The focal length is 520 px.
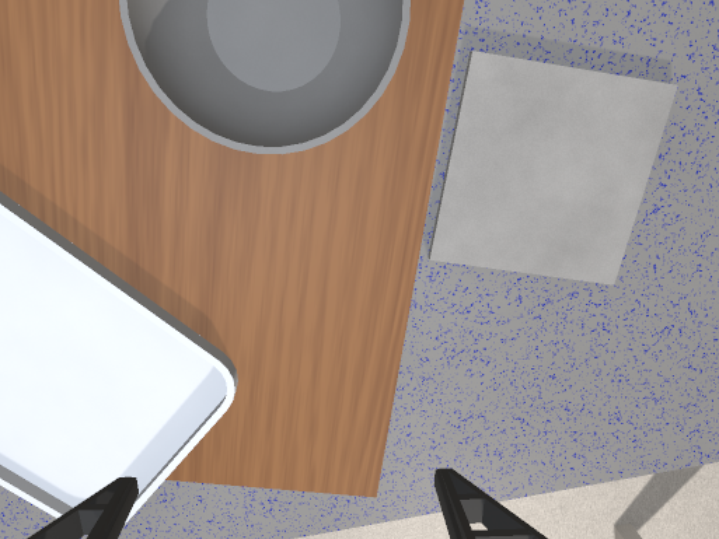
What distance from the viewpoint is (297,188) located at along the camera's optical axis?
0.848 ft

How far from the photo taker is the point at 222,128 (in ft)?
0.73

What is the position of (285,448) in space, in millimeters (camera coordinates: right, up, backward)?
(-43, -104, -298)

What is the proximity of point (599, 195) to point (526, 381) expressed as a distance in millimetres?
108

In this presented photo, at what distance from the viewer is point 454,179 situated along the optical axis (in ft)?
0.85

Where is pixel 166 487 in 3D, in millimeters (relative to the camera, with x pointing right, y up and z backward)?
(-115, -130, -304)

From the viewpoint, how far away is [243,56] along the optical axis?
0.24 meters

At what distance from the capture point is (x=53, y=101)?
24.0cm

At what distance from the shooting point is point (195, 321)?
0.27 m

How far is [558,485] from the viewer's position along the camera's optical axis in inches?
12.63

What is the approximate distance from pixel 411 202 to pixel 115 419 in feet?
0.65

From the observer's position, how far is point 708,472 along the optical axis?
133.5 cm

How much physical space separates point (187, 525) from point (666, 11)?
37.4cm

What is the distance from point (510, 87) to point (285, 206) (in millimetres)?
120
